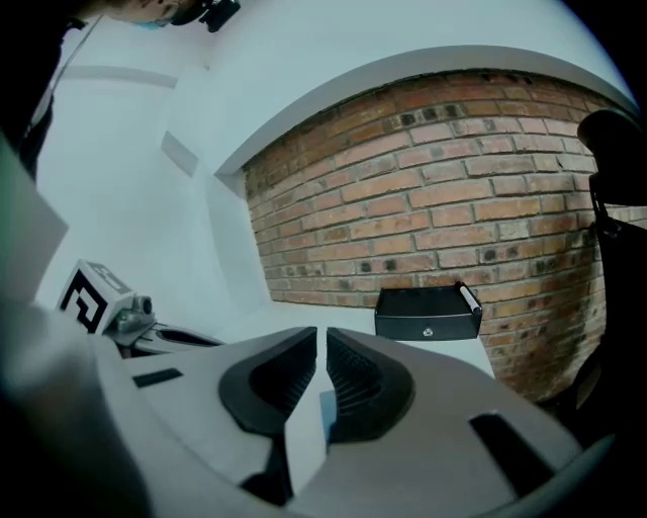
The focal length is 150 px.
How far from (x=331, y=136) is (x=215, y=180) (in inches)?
21.23

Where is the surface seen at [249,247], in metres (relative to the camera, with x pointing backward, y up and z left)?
(-0.703, 0.031, 0.353)

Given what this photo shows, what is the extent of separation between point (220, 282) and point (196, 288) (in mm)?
104

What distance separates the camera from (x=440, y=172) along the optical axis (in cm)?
32.0

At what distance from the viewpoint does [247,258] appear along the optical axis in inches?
27.10

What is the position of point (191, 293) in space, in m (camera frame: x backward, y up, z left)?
(-0.480, -0.156, 0.506)

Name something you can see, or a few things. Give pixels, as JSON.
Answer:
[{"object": "white pen", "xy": [469, 299]}]

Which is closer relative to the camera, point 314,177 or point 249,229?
point 314,177

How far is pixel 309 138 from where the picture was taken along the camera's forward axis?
0.476 meters

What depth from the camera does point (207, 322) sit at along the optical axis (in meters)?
0.507

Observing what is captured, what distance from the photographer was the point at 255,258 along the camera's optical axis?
2.366 feet

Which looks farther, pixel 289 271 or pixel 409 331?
pixel 289 271

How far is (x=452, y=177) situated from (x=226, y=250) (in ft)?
2.764

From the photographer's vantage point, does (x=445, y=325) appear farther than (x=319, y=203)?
No

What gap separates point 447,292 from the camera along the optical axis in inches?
12.99

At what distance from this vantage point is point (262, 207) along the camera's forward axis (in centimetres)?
65.7

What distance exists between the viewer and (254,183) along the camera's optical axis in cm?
65.5

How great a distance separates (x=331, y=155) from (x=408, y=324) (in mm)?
536
